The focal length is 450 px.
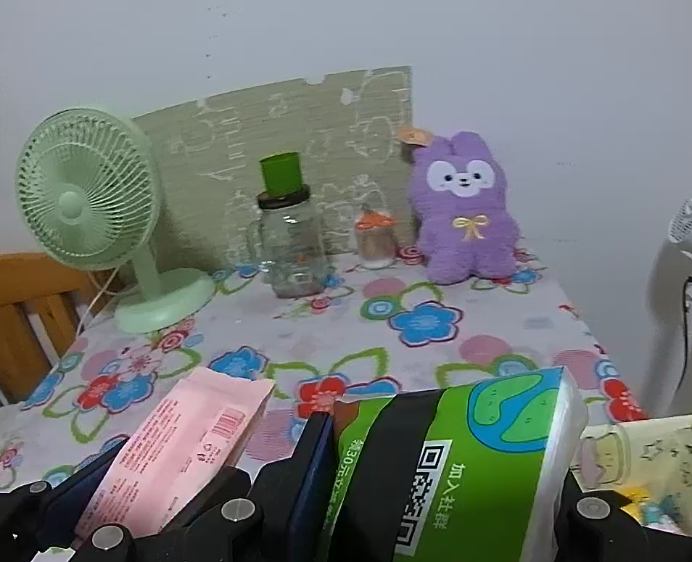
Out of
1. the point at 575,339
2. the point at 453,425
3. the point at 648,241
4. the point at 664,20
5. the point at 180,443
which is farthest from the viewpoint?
the point at 648,241

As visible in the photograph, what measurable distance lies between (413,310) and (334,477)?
44.2cm

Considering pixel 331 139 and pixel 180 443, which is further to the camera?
pixel 331 139

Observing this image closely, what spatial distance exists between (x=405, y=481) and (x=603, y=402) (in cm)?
34.3

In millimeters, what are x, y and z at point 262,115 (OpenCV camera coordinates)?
(-133, -254, 650)

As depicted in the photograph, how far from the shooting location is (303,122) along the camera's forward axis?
2.141ft

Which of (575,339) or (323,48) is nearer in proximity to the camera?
(575,339)

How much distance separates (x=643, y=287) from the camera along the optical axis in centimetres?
72.5

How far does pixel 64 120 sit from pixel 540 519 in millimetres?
583

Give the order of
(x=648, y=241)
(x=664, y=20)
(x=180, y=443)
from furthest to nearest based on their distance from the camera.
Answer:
(x=648, y=241), (x=664, y=20), (x=180, y=443)

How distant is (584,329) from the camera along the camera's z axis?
44.1 centimetres

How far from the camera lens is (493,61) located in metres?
0.586

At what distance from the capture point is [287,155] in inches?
21.97

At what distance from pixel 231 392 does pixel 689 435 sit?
0.784 feet

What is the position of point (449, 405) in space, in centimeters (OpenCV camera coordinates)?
(2.1, 2.6, 8.7)

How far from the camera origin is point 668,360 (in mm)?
797

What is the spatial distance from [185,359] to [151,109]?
0.413 metres

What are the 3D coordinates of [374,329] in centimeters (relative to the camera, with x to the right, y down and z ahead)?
(3.3, 5.6, 51.0)

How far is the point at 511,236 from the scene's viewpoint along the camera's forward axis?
1.875 ft

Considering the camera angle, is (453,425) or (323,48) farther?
(323,48)

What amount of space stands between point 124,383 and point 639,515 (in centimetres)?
53.6

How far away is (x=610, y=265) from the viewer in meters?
0.712

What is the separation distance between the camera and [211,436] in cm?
14.0
